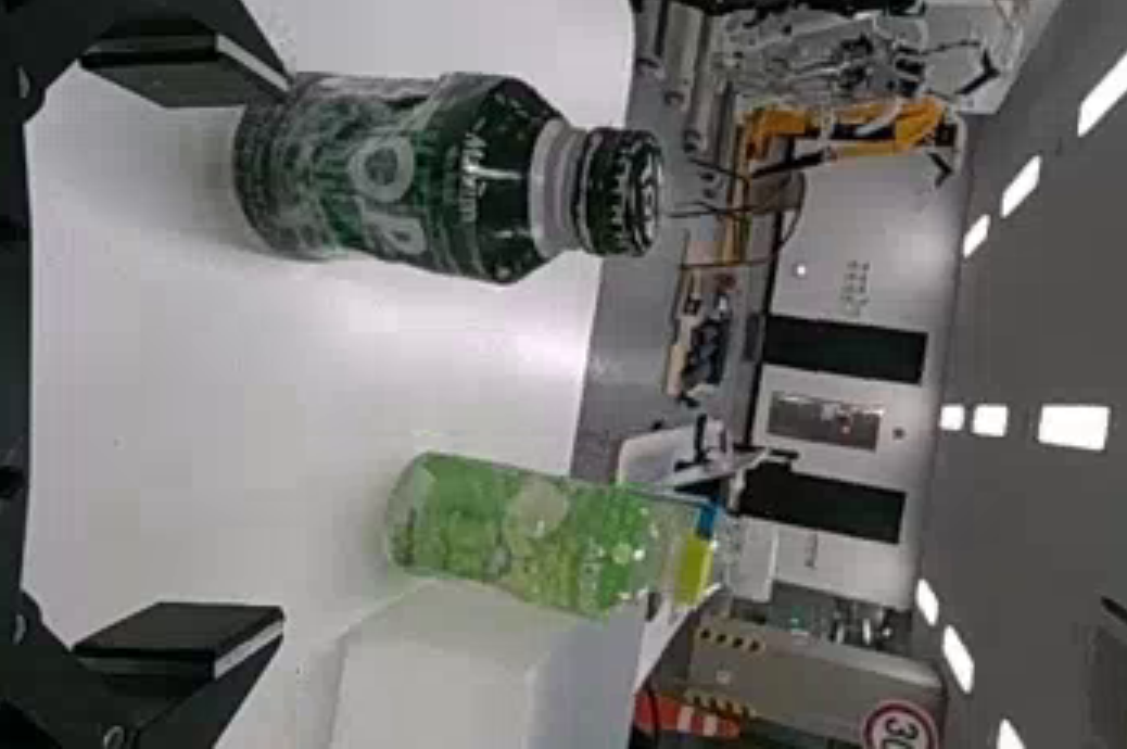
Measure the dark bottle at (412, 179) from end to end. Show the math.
Actual size ~ 13.5 cm
Endpoints: (236, 179), (659, 179)
Size in the image = 659 - 236 = 423 px
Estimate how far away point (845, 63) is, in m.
3.802
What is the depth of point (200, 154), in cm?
21.6
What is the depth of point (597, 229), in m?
0.204
